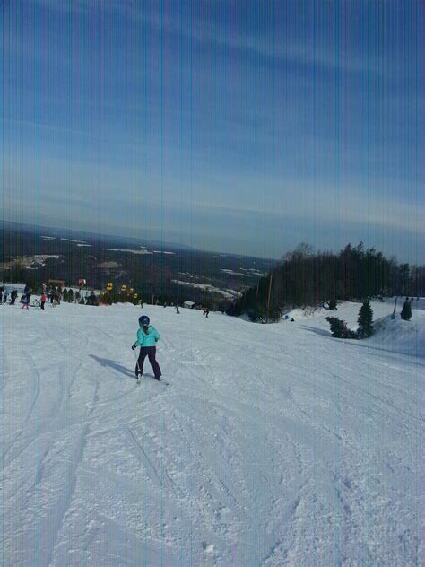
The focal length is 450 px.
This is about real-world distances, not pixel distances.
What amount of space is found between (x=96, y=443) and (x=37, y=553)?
2.32 meters

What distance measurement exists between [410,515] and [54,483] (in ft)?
12.3

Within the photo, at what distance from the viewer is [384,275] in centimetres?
5928

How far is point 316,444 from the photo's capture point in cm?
651

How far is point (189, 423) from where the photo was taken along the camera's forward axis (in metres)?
7.07

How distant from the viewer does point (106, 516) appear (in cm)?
431

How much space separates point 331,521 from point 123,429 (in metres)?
3.30

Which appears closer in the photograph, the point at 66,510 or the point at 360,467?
the point at 66,510

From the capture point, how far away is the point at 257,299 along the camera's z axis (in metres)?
54.0

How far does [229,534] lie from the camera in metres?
4.16

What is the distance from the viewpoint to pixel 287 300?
52.4m

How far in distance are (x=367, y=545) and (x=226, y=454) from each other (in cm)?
219

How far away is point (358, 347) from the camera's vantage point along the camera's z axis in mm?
19828

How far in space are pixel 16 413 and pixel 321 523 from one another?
491cm

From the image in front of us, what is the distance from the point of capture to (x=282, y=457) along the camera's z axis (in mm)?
5957

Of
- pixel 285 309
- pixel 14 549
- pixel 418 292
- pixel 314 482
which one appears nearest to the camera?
pixel 14 549

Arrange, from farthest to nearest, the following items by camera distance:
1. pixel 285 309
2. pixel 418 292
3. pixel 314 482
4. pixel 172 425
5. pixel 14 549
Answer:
pixel 418 292 → pixel 285 309 → pixel 172 425 → pixel 314 482 → pixel 14 549

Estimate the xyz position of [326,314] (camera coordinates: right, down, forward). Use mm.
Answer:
(11360, 3074, 45125)

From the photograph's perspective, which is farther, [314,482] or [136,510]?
[314,482]

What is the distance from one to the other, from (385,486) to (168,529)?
2692 mm

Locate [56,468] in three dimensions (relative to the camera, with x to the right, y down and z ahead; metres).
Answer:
(-1.78, 2.12, 5.21)

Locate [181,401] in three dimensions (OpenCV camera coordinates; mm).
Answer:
(-566, 2158, 8312)

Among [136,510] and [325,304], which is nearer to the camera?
[136,510]
